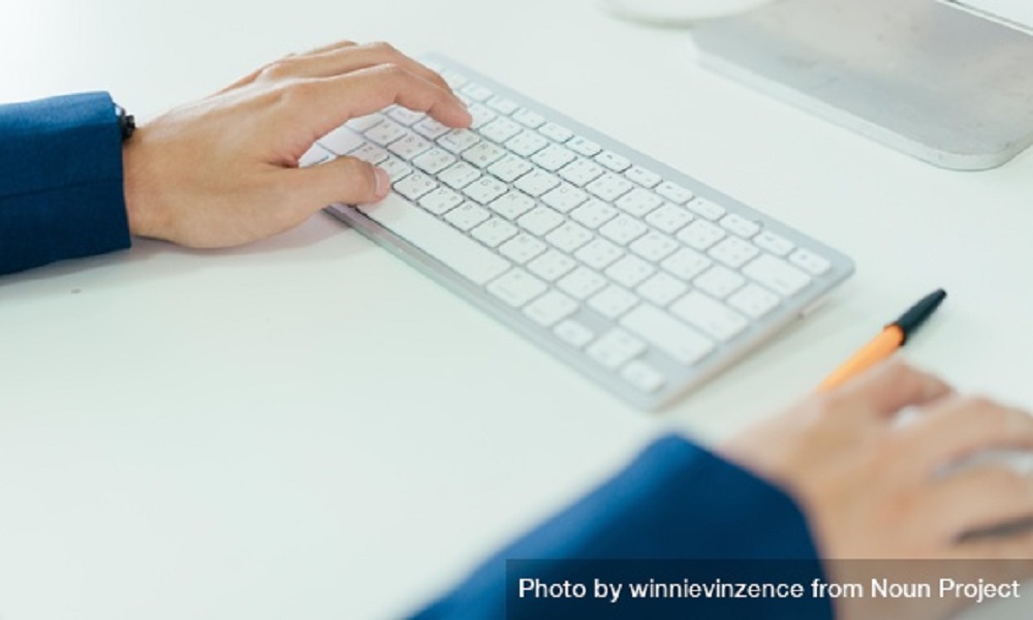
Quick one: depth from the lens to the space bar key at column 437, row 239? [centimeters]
around 93.1 cm
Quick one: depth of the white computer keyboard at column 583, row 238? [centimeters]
around 91.4 cm
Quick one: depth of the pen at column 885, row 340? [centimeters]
around 85.7 cm
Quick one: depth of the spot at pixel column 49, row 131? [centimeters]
around 94.7 cm
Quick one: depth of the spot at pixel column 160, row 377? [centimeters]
around 87.5 cm
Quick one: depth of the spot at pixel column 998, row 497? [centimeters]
around 77.2 cm
